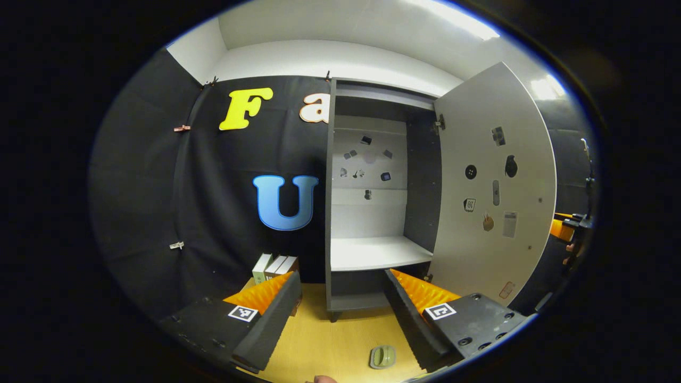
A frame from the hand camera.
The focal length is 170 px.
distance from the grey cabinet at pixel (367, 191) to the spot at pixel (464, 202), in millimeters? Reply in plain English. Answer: The actual distance between the grey cabinet at pixel (367, 191) and the spot at pixel (464, 202) is close to 416 millimeters.
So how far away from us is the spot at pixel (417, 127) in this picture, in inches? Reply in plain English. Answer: The spot at pixel (417, 127) lies at roughly 23.8 inches from the camera.
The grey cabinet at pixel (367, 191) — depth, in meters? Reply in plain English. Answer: From where the picture was taken, the grey cabinet at pixel (367, 191) is about 0.712 meters away.
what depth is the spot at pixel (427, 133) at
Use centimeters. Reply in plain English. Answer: In camera coordinates, the spot at pixel (427, 133) has a depth of 53.3 centimeters.
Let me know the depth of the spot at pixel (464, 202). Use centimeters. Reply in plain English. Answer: The camera sees the spot at pixel (464, 202) at a depth of 34.9 centimeters.
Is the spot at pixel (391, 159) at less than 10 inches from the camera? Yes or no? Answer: No
